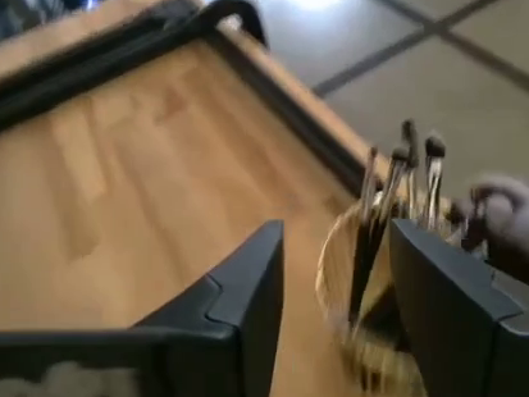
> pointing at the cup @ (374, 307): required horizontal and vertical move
Right by 1.9 cm, down by 6.2 cm
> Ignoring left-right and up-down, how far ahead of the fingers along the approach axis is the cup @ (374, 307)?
5.0 cm
